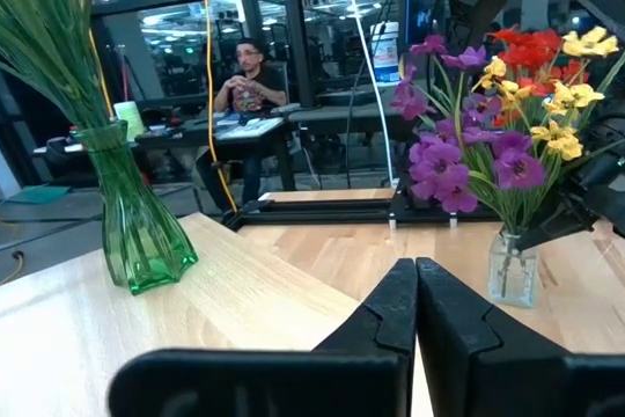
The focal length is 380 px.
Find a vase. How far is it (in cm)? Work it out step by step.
Location: (148, 249)
Endpoints: (110, 124), (160, 286)
Apparent size = √((160 - 110)² + (286 - 124)²) = 170 px
True size ≈ 12.7 cm
Depth = focal length · true size / apparent size = 380 · 12.7 / 170 = 28.4 cm
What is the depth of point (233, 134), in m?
2.015
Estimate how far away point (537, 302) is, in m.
0.457
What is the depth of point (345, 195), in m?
0.809
